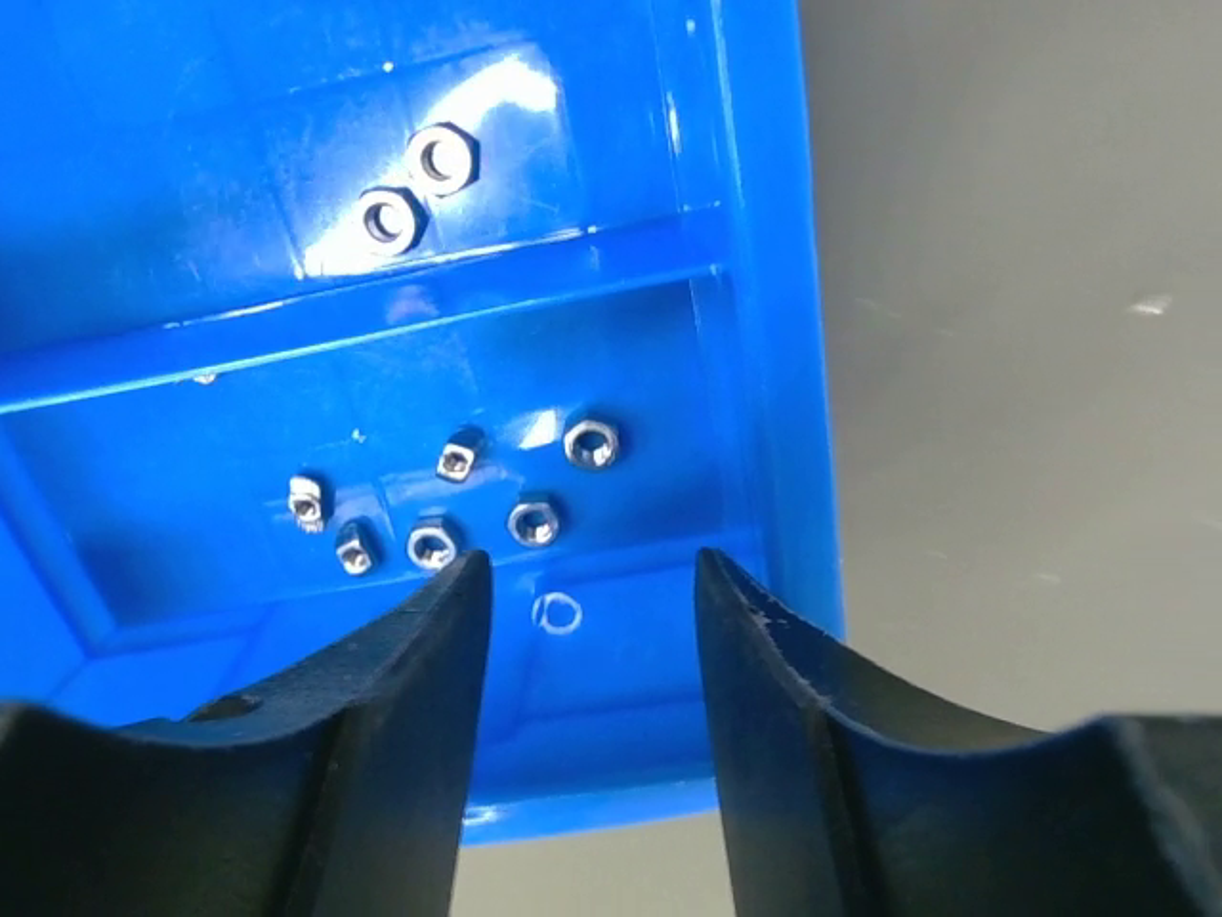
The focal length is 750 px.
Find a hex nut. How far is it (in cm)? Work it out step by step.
Location: (392, 214)
Endpoints: (381, 187), (403, 252)
Apparent size = √((403 - 381)² + (252 - 187)²) = 69 px
Real size ≈ 1.4 cm
Depth = focal length × real size / apparent size = 750 × 1.4 / 69 = 15.2 cm
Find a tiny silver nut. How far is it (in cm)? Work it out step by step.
Location: (531, 520)
Endpoints: (508, 522), (560, 522)
Apparent size = 560 - 508 = 52 px
Real size ≈ 1.3 cm
Depth = focal length × real size / apparent size = 750 × 1.3 / 52 = 18.8 cm
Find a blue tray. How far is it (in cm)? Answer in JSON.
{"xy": [617, 272], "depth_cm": 14.1}
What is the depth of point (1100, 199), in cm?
17.0
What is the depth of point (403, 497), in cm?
19.2
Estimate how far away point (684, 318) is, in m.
0.17
